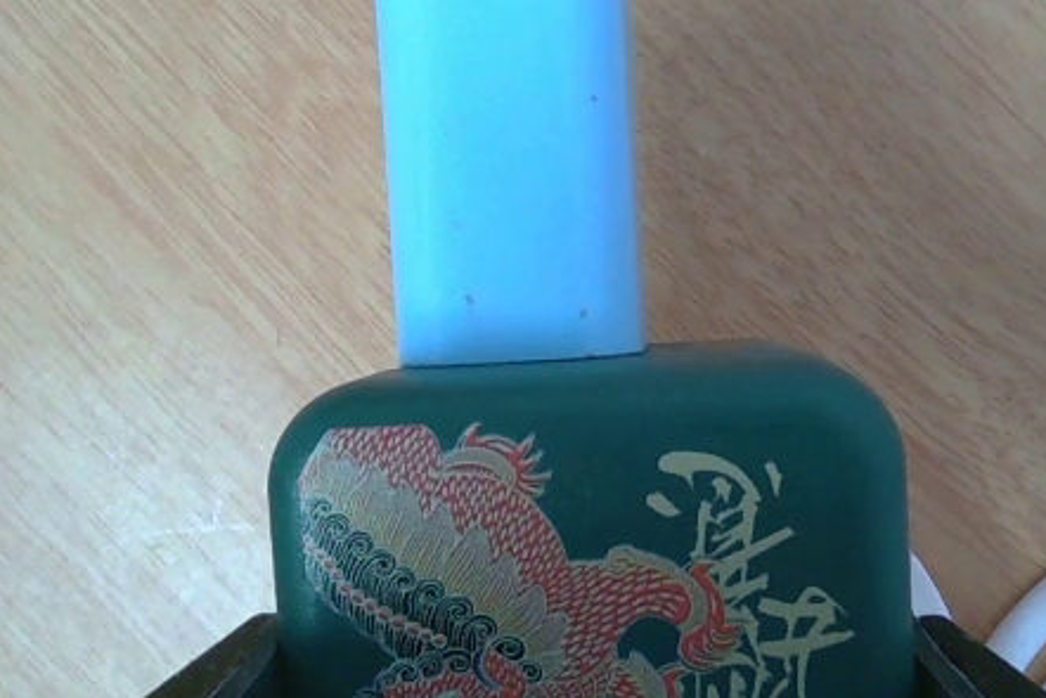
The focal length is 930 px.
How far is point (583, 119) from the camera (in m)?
0.09
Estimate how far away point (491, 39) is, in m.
0.09
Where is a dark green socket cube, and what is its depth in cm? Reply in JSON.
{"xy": [595, 554], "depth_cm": 7.8}
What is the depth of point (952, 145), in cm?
15.8
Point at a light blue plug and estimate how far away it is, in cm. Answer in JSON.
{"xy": [507, 157], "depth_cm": 9.2}
